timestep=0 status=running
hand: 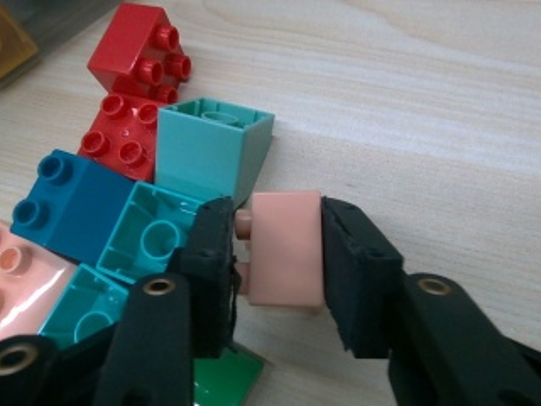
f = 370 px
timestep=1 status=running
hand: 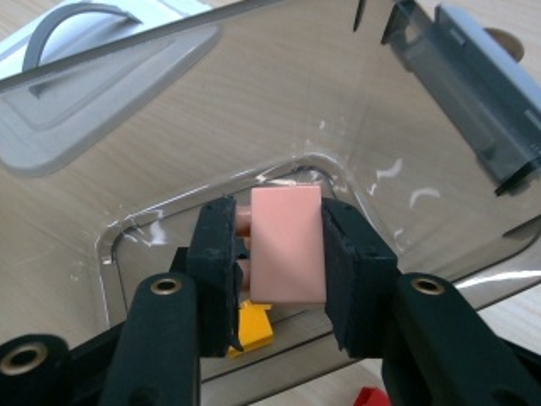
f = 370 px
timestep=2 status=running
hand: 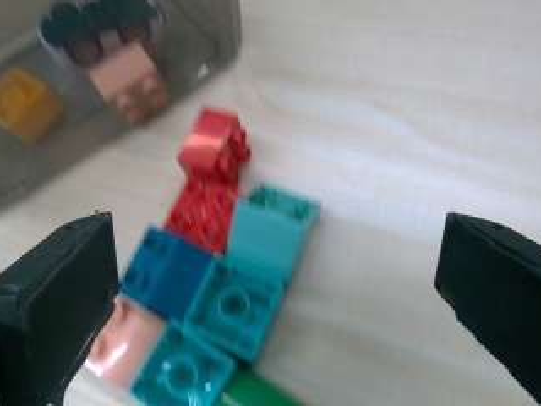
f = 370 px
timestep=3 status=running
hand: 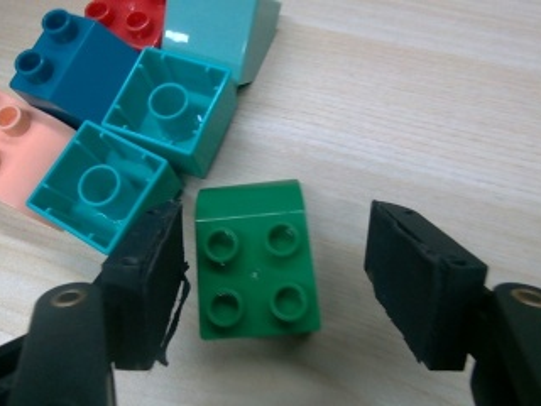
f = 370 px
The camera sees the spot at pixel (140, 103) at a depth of 12 cm.
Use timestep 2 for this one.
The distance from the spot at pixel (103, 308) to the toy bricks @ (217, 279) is 8 cm.
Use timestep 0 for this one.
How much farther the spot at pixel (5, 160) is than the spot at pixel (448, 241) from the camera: 3 cm.
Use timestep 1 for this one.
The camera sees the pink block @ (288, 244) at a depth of 10 cm.
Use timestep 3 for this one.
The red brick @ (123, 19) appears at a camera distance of 12 cm.
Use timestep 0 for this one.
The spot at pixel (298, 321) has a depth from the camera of 12 cm.
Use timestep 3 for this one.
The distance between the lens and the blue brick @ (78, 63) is 11 cm.
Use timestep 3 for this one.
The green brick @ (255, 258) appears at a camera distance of 10 cm.
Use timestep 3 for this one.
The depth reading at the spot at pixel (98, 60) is 12 cm.
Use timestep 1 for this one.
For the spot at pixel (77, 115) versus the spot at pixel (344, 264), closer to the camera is the spot at pixel (344, 264).
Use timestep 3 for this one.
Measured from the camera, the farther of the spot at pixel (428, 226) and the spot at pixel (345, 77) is the spot at pixel (345, 77).
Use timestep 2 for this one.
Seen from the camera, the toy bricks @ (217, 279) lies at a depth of 16 cm.
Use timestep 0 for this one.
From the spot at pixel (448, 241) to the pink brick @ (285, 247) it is 6 cm.
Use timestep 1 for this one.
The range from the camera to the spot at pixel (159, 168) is 26 cm.
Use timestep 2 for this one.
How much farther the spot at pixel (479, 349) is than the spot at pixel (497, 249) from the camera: 8 cm.
